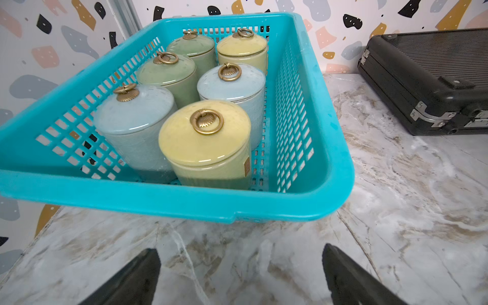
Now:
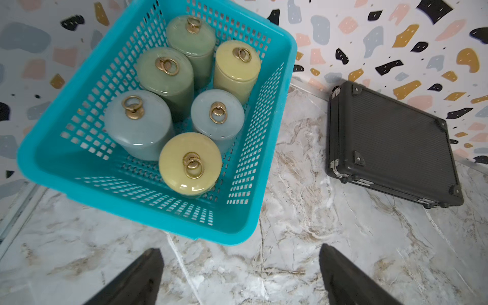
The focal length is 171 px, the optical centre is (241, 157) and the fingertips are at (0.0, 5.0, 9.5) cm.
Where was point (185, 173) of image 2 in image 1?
[197, 131]
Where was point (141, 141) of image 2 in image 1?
[137, 124]
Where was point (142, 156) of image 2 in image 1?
[149, 163]
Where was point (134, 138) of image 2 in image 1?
[128, 122]
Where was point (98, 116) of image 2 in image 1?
[93, 127]
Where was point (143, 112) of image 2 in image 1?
[138, 93]
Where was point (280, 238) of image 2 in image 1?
[400, 245]
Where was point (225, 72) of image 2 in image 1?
[229, 54]
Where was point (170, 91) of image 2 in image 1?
[171, 80]
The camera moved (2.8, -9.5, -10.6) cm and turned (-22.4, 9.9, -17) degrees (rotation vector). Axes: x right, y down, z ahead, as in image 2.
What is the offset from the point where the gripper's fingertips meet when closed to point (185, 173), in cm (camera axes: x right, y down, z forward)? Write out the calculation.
Match in image 1: (197, 131)
Lens distortion: small
Without the rotation = (197, 131) rotated by (22.4, -9.9, 17) degrees = (176, 29)
Disparity in y = 29 − 173 = -144 px
Pixels from centre = 29 − 157 = -128 px
Depth = (focal length × move down − pixels from centre × move ahead) / disparity = (171 × (-9.5) − (-128) × (-10.6)) / (-144) = (-1624.5 − 1356.8) / (-144) = -2981.3 / (-144) = 20.7 cm
Right of the camera ≈ -6.8 cm
Down from the camera ≈ 1.7 cm
From the fingertips = (right, down, depth) − fingertips = (-6.8, 1.7, 20.7) − (0.0, 5.0, 9.5) = (-6.8, -3.3, 11.2) cm
Between the fingers? no
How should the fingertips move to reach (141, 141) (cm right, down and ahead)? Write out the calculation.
Match in image 1: (137, 124)
Lens distortion: small
Without the rotation = (137, 124) rotated by (22.4, -9.9, 17) degrees = (91, -17)
Disparity in y = -17 − 141 = -158 px
Pixels from centre = -17 − 157 = -174 px
Depth = (focal length × move down − pixels from centre × move ahead) / disparity = (171 × (-9.5) − (-174) × (-10.6)) / (-158) = (-1624.5 − 1844.4) / (-158) = -3468.9 / (-158) = 22.0 cm
Right of the camera = (x − centre x) × depth / focal length = (141 − 241) × 22.0 / 171 = -12.9 cm
Down from the camera = (y − centre y) × depth / focal length = (141 − 157) × 22.0 / 171 = -2.1 cm
From the fingertips = (right, down, depth) − fingertips = (-12.9, -2.1, 22.0) − (0.0, 5.0, 9.5) = (-12.9, -7.1, 12.5) cm
Between the fingers? no
